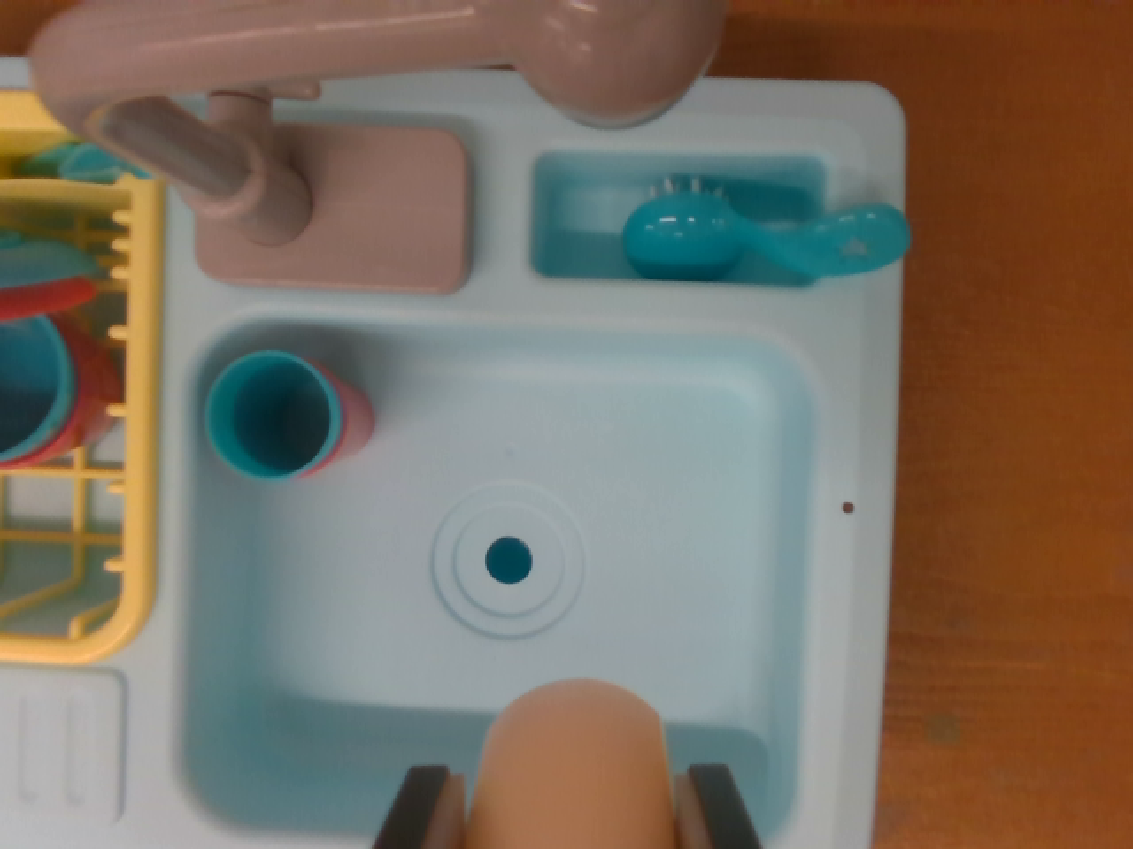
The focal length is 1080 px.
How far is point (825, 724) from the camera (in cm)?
34.9
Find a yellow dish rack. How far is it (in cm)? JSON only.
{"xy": [84, 221], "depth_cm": 38.7}
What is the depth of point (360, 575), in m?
0.414
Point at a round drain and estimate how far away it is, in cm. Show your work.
Pixel: (508, 558)
Opposite edges: (508, 483), (508, 635)
Size in pixels = 635 − 483 = 152 px
Real size ≈ 5.8 cm
Distance = focal length × real size / size in pixels = 1080 × 5.8 / 152 = 41.2 cm
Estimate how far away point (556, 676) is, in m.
0.412
